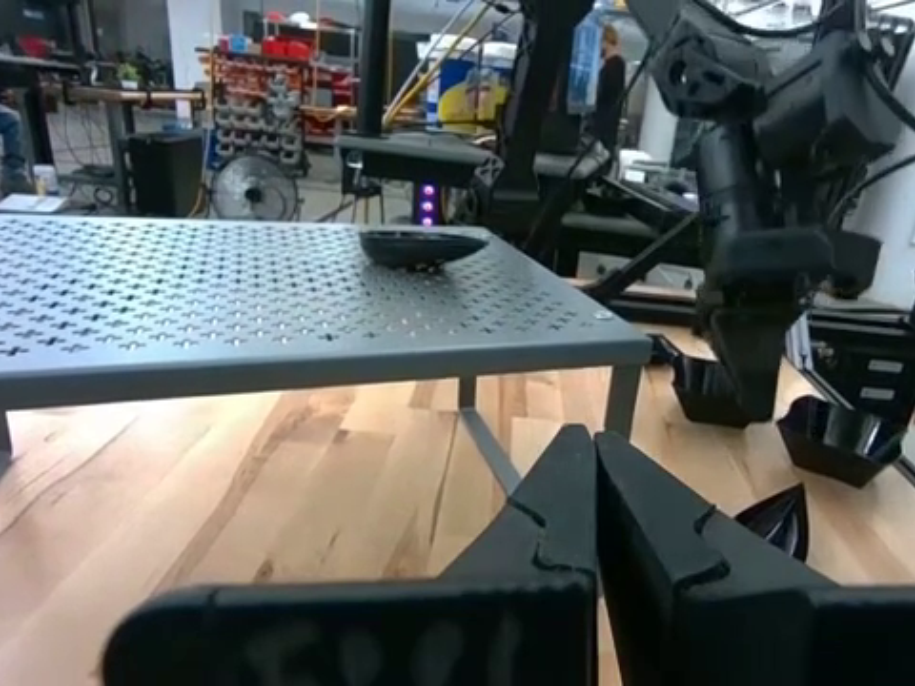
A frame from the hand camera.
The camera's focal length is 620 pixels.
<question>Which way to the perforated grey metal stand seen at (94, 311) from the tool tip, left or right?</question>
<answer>Left</answer>
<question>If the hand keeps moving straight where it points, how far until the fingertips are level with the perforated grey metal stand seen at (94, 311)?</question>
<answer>Approximately 12.7 cm</answer>
